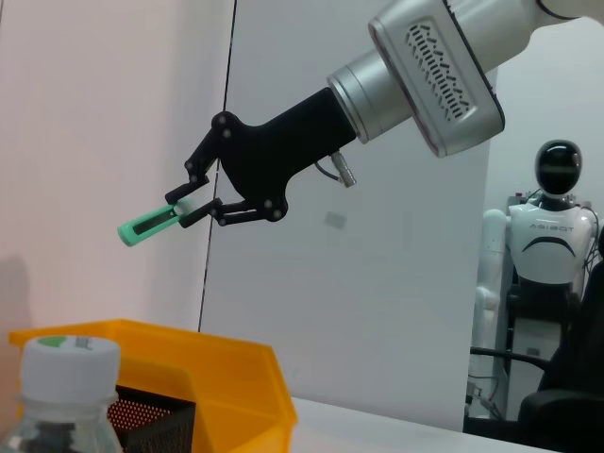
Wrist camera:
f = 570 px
Question: How far away does the point at x=110, y=269 sit from the point where this was shot, in mm? Just the number.
Answer: 693

Question: Please tell me the depth of the point at x=78, y=398 as seen from the camera. In mm, please. Just the number.
Answer: 188

Question: Need depth of the point at x=339, y=15 from the camera. In mm, please. Just the number.
Answer: 826

Question: What's the straight distance from the point at x=110, y=269 over to the point at x=296, y=248, in mm? Just the number.
Answer: 263

Question: I want to know how far the point at x=296, y=248 is from the camera. In mm, please. Just the number.
Answer: 830

Question: How far off is the point at x=520, y=289 from whoever took this picture, in mm? Just the number.
Answer: 2219

Question: What's the camera's distance to the point at x=438, y=277, in mm? Just the number.
Answer: 778

Question: Tell me how far into the scene the point at x=305, y=25 sits, measured from the camera. In mm, please. Just the number.
Answer: 839

